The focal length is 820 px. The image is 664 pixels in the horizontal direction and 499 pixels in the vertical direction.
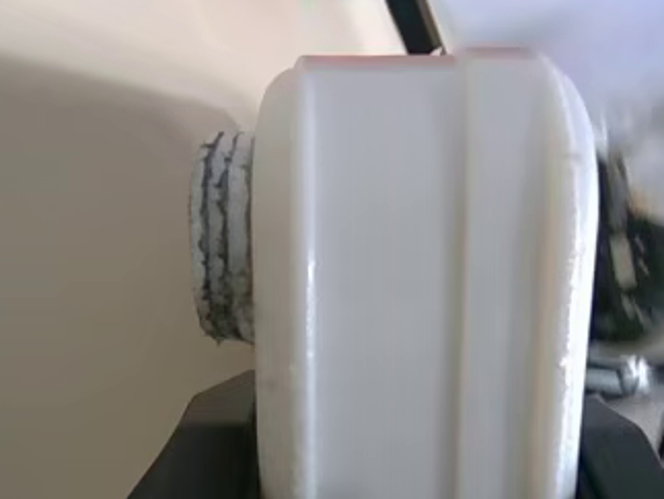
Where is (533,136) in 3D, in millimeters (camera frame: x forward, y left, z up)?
(63, -15, 9)

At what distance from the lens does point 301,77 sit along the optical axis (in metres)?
0.065

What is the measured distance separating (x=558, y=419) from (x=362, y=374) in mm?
16

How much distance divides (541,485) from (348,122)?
3.2 centimetres

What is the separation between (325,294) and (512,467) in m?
0.020

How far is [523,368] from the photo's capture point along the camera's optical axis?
62 millimetres

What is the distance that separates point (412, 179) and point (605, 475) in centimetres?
2.9

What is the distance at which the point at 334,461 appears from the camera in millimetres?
62

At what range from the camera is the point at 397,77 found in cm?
6.4

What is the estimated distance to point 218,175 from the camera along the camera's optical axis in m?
0.070

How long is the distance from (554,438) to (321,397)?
1.8 centimetres

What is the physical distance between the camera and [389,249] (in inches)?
2.47

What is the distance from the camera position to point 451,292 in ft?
0.205

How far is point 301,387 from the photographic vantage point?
0.204 feet

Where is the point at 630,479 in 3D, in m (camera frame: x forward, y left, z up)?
(0.065, -0.025, -0.019)

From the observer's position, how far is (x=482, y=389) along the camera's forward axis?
0.203ft

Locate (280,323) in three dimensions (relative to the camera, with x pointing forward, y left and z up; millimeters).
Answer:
(63, 4, -6)
